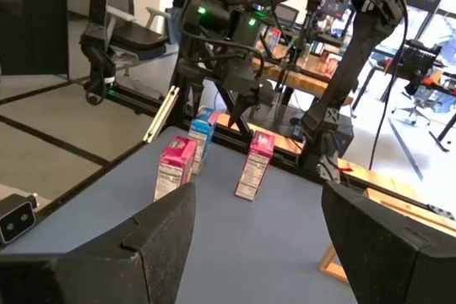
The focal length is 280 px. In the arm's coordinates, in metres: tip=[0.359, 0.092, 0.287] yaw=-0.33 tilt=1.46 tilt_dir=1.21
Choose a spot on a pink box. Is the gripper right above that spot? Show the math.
Pink box: at (263, 143)
Spot straight below the gripper: below the image
Offset right in the image ≈ 0.072 m
Offset up in the image ≈ 0.376 m
Image right, in the arm's axes = (cos(yaw), sin(yaw)) = (cos(-0.33), sin(-0.33)) = (0.946, -0.324)
Image up, in the arm's axes = (-sin(yaw), cos(yaw)) = (0.324, 0.946)
Move = offset right × image right + offset up × image up = 0.072 × (0.946, -0.324) + 0.376 × (0.324, 0.946) = (0.190, 0.332) m
New position = tip + move = (0.359, 0.092) + (0.190, 0.332) = (0.549, 0.424) m
Length of the move = √(0.190² + 0.332²) = 0.383 m
Lined up (within 0.02 m)? 0.383 ≥ 0.02, so no
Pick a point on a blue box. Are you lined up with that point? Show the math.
Blue box: at (204, 122)
Spot straight below the gripper: below the image
Offset right in the image ≈ -0.041 m
Offset up in the image ≈ 0.395 m
Image right, in the arm's axes = (cos(yaw), sin(yaw)) = (cos(-0.33), sin(-0.33)) = (0.946, -0.324)
Image up, in the arm's axes = (-sin(yaw), cos(yaw)) = (0.324, 0.946)
Move = offset right × image right + offset up × image up = -0.041 × (0.946, -0.324) + 0.395 × (0.324, 0.946) = (0.089, 0.387) m
New position = tip + move = (0.359, 0.092) + (0.089, 0.387) = (0.448, 0.479) m
Length of the move = √(0.089² + 0.387²) = 0.397 m
Lined up (within 0.02 m)? 0.397 ≥ 0.02, so no
